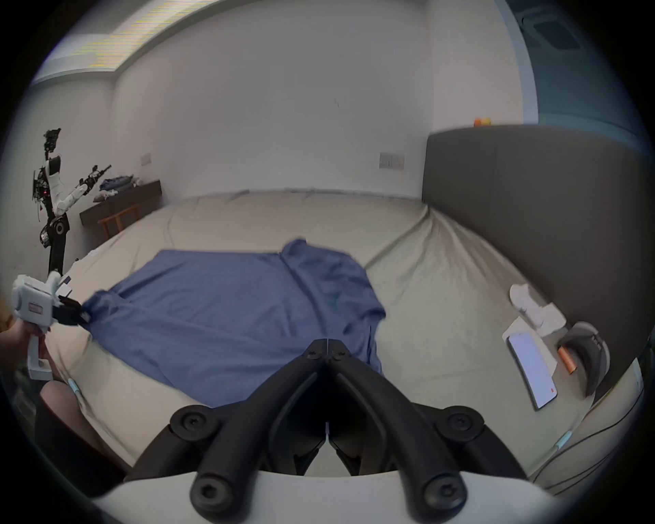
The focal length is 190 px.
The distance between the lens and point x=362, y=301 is 35 centimeters.
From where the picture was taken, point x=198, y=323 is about 29 centimeters away.
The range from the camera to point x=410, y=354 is 25 centimeters.
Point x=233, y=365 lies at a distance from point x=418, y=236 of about 66 centimeters.
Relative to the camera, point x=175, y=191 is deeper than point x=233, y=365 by 109 centimeters.
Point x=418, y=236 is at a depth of 63 centimeters.
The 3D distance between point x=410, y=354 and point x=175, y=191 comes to 199 centimeters.
